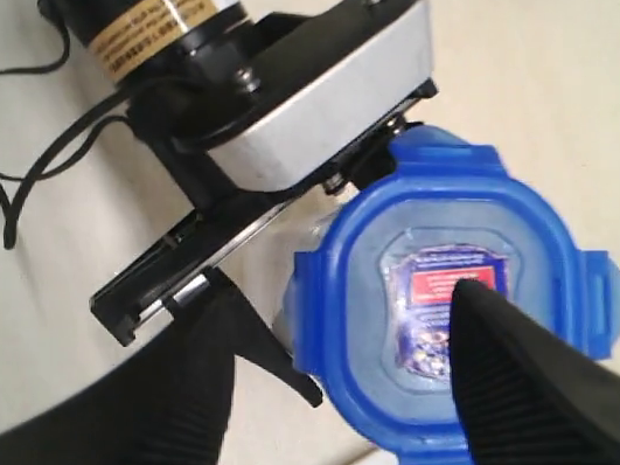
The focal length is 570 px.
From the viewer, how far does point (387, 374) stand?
0.173 metres

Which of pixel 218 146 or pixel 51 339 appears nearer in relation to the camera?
pixel 218 146

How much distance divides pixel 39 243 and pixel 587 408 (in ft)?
0.959

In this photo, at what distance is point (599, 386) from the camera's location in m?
0.076

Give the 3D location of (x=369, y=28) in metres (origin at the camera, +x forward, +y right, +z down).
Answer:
(0.160, 0.017, -0.058)

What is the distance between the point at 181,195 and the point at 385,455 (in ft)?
0.665

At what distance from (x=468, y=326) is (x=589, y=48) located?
1.390ft

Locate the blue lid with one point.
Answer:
(448, 287)

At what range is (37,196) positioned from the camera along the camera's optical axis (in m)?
0.305

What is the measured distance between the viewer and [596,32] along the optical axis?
450 millimetres

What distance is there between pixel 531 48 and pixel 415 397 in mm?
342

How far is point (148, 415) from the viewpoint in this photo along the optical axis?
7.2 centimetres

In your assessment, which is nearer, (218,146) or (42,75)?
(218,146)

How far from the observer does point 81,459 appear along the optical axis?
6.0 cm

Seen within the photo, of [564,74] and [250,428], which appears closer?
[250,428]

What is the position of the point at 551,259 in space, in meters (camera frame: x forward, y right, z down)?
(0.189, 0.079, 0.009)

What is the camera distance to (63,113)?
31.0cm

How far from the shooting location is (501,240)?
18.6 cm
